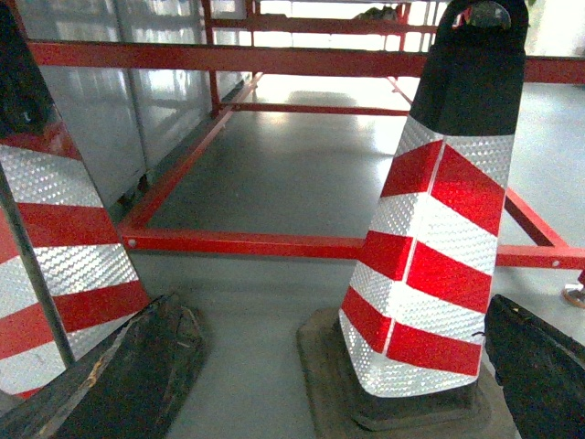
> Could you figure out which of point [138, 123] and point [26, 164] is farther away? Answer in JSON.
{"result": "point [138, 123]"}
> Could you figure out which of point [443, 273] and point [366, 361] is farther away? Answer in JSON.
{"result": "point [366, 361]"}
> Could you figure out which of point [183, 423] and point [115, 99] is farther away? Answer in JSON.
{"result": "point [115, 99]"}
